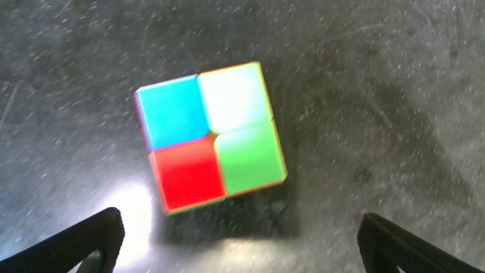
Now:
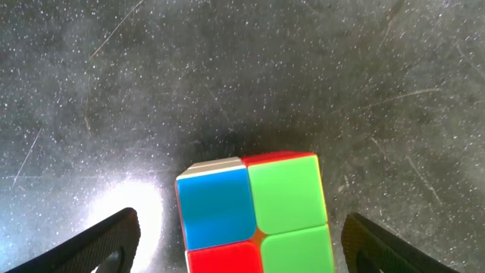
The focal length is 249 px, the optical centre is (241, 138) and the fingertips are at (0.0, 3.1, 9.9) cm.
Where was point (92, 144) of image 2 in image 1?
[69, 92]
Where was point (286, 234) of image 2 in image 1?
[236, 131]
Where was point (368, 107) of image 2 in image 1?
[321, 44]
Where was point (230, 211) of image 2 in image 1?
[186, 114]
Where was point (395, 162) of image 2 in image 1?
[348, 92]
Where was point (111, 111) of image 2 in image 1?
[85, 60]
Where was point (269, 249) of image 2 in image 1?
[222, 145]
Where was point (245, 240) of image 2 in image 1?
[201, 138]
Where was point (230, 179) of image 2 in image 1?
[184, 87]
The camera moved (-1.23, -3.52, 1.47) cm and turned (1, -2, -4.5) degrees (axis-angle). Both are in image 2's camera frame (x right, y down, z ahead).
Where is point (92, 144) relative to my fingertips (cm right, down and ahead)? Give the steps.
Match in image 1: (69, 92)
Lens distortion: small
Without the rotation = (69, 92) rotated by (-1, 2, 4.5) degrees = (86, 85)
Disparity in y = 85 − 144 = -59 px
Pixels from centre = 85 − 138 = -53 px
Depth = (focal length × move down − pixels from centre × move ahead) / disparity = (249 × (-3.52) − (-53) × 1.47) / (-59) = (-876.48 − (-77.91)) / (-59) = -798.57 / (-59) = 13.5 cm
Right of the camera = (x − centre x) × depth / focal length = (92 − 241) × 13.5 / 249 = -8.1 cm
Down from the camera = (y − centre y) × depth / focal length = (144 − 138) × 13.5 / 249 = 0.3 cm
Offset = (right, down, depth) − fingertips = (-8.1, 0.3, 13.5) − (0.0, 3.1, 9.9) = (-8.1, -2.8, 3.6) cm
Between the fingers? no
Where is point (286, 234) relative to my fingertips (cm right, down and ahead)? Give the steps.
Match in image 1: (236, 131)
Lens distortion: small
Without the rotation = (236, 131) rotated by (-1, 2, 4.5) degrees = (245, 135)
Disparity in y = 135 − 234 = -99 px
Pixels from centre = 135 − 138 = -3 px
Depth = (focal length × move down − pixels from centre × move ahead) / disparity = (249 × (-3.52) − (-3) × 1.47) / (-99) = (-876.48 − (-4.41)) / (-99) = -872.07 / (-99) = 8.8 cm
Right of the camera = (x − centre x) × depth / focal length = (286 − 241) × 8.8 / 249 = 1.6 cm
Down from the camera = (y − centre y) × depth / focal length = (234 − 138) × 8.8 / 249 = 3.4 cm
Offset = (right, down, depth) − fingertips = (1.6, 3.4, 8.8) − (0.0, 3.1, 9.9) = (1.6, 0.3, -1.1) cm
Between the fingers? yes
